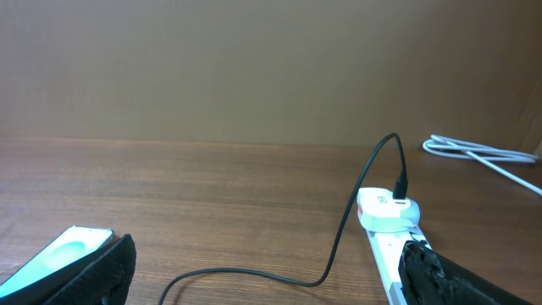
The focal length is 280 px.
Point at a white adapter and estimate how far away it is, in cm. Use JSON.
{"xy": [388, 215], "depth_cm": 33.0}
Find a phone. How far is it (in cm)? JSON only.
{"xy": [80, 241], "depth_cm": 34.6}
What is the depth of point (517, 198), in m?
0.455
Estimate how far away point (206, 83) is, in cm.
59.7
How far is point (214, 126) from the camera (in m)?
0.640
